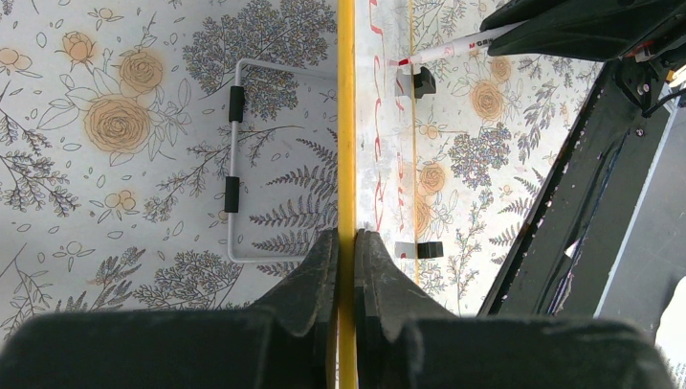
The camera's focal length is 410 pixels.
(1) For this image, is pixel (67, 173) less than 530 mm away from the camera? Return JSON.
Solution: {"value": true}
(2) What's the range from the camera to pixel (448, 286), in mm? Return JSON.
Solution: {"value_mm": 375}
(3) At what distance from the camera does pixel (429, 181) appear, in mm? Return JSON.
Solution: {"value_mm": 375}
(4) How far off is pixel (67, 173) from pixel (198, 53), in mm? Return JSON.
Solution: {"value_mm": 120}
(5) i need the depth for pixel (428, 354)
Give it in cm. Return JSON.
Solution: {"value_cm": 3.2}
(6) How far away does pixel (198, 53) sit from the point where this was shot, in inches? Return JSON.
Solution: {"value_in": 12.0}
